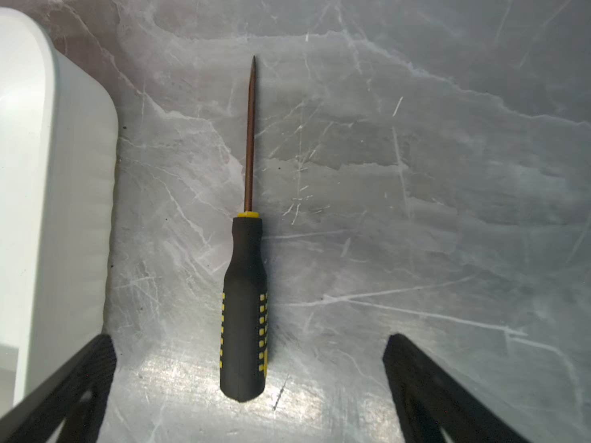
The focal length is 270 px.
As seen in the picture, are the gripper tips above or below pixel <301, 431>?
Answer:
above
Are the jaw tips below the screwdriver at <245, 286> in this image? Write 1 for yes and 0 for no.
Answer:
1
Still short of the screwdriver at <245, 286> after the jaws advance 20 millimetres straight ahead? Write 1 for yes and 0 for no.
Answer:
1
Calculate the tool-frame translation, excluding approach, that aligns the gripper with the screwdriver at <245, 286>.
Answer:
4 millimetres to the left, 22 millimetres down
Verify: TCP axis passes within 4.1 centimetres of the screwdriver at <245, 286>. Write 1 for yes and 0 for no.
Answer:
1
